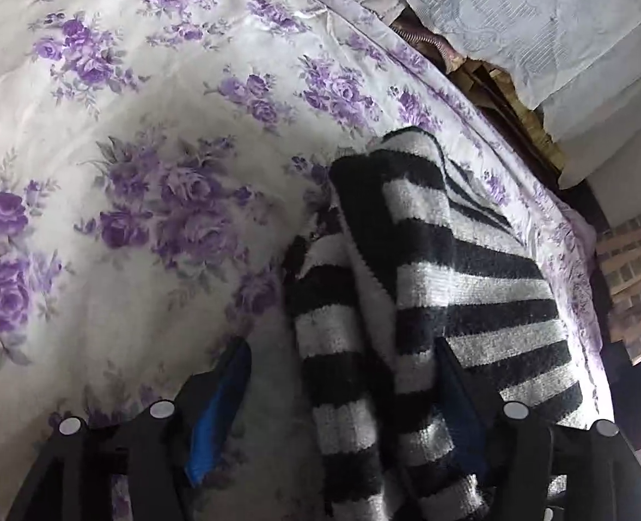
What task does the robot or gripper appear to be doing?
Handling or folding clothing
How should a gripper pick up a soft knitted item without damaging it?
Pinch a fold gently, avoid snagging
Give me the range from the camera to pixel x=250, y=353. Roughly is fine.
around 11 cm
distance from camera to the floral bedsheet at x=123, y=122? Roughly is fine.
around 12 cm
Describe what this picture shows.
Black gripper fingers are positioned over a bed with a purple floral sheet, where a black and grey striped knit garment is lying.
